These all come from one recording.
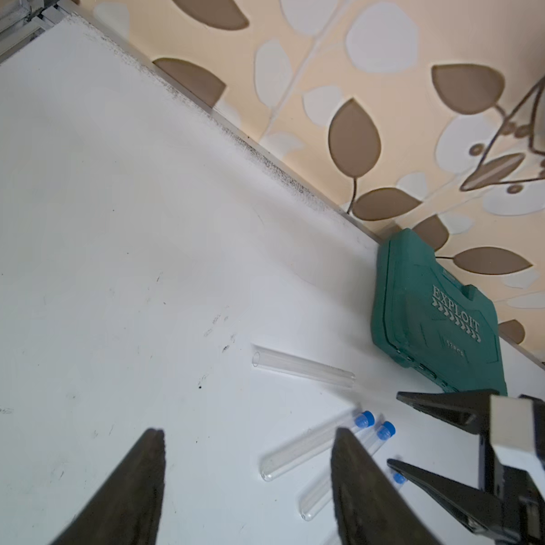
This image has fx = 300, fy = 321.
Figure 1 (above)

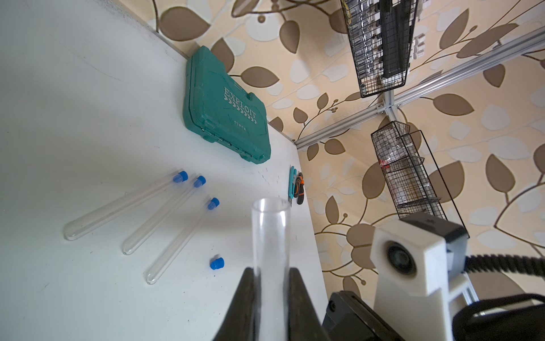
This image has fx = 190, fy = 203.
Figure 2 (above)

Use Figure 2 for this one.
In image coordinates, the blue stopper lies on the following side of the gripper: left.
